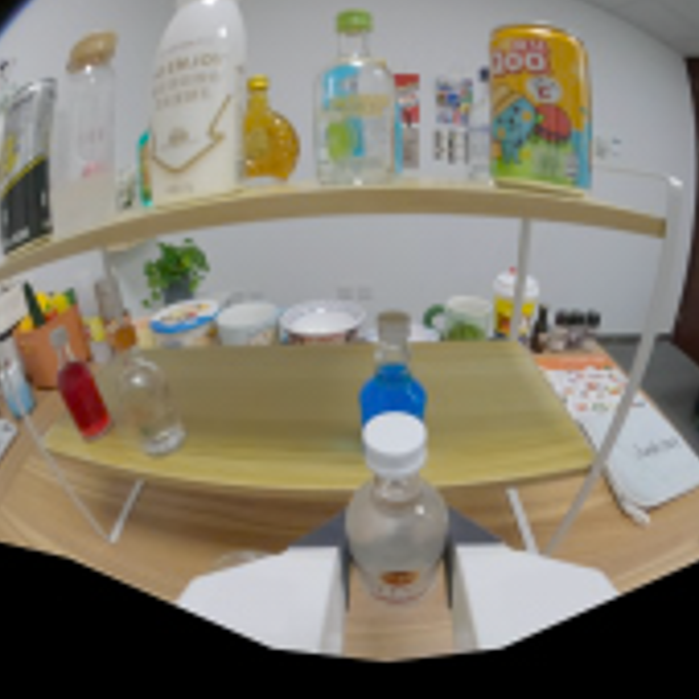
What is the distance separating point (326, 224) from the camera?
1.899 meters

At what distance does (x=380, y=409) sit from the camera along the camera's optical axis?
203 mm

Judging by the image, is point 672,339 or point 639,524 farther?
point 672,339

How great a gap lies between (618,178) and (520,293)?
7.201ft

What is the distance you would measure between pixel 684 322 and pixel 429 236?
2182 mm

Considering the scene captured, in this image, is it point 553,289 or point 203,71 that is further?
point 553,289

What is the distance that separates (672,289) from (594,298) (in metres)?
0.816

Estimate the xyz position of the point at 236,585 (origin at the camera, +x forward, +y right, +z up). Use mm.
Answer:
(71, -29, -58)

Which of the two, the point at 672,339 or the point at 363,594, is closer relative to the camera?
the point at 363,594

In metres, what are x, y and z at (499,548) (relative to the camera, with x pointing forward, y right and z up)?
(0.086, 0.042, -0.059)

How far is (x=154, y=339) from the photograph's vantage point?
0.616m

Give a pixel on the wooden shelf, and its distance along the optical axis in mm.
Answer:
(298,437), 256 mm

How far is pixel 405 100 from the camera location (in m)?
1.543

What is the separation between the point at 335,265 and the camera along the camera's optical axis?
2.013 m

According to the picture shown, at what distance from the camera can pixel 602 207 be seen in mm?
121

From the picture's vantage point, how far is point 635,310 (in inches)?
78.48

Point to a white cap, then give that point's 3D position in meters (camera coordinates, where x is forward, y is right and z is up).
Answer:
(396, 446), at (0.082, 0.011, -0.023)

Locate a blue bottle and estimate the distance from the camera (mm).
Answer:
(392, 392), 200 mm

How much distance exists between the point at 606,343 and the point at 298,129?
2481 millimetres

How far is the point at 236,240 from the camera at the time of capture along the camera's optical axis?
6.450 ft
